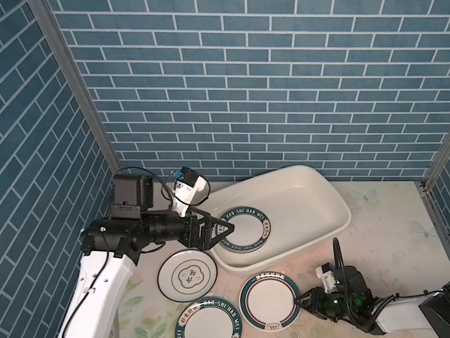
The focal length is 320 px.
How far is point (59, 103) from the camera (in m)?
0.886
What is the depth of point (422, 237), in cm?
109.2
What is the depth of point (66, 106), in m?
0.917
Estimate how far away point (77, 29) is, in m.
0.842
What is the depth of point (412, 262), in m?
1.030
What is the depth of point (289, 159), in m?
1.185
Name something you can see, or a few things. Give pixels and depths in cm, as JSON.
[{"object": "green rimmed plate", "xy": [208, 329], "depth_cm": 86.7}, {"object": "green red rimmed plate", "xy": [269, 301], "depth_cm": 92.6}, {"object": "white plastic bin", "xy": [276, 212], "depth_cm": 110.3}, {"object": "white cloud-pattern plate", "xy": [185, 276], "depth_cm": 97.5}]
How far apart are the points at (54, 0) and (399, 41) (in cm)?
89.6
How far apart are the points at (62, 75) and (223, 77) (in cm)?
45.2
